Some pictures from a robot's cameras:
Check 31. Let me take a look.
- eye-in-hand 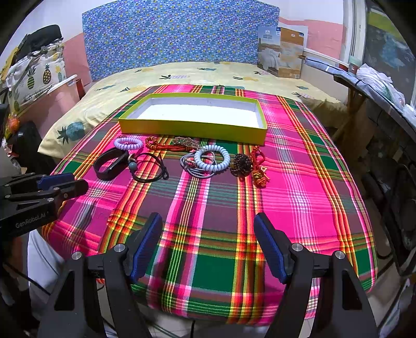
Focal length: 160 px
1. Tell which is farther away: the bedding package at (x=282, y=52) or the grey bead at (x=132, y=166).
The bedding package.
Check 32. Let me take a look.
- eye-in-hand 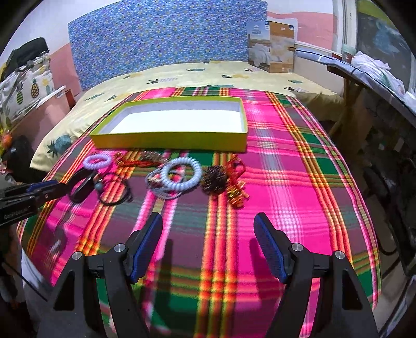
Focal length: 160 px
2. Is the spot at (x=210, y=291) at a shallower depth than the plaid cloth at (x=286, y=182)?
Yes.
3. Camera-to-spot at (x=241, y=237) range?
14.3 cm.
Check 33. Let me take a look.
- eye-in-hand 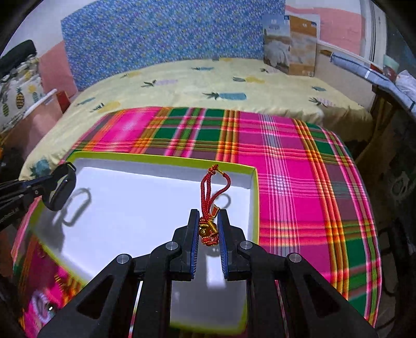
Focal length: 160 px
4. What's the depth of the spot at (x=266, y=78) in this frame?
77.9 cm.
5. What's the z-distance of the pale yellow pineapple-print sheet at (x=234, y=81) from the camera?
70.1 cm.
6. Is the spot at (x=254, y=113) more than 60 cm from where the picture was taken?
No.
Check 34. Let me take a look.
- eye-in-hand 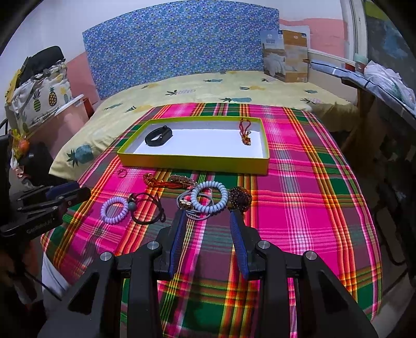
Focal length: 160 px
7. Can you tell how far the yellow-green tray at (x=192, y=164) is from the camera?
25.7 cm.
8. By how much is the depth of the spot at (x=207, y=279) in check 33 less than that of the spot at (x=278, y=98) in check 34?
62.6 cm.
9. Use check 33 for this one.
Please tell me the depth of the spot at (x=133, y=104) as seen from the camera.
55.3 cm.
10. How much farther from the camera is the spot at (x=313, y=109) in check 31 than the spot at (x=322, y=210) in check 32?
57.6 cm.
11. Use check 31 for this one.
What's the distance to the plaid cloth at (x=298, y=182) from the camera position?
21.0 cm.
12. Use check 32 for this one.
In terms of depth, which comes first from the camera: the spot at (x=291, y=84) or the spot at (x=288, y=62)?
The spot at (x=291, y=84).
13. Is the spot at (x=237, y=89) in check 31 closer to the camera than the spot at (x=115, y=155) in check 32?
No.
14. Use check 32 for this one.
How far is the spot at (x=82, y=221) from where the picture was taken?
15.0 cm.
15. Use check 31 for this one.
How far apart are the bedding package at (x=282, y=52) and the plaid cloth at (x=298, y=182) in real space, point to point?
143.3 cm.
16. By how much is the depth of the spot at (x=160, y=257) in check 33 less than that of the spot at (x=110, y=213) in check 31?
9.9 cm.
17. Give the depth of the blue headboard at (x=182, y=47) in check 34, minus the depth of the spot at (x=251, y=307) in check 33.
106.6 cm.
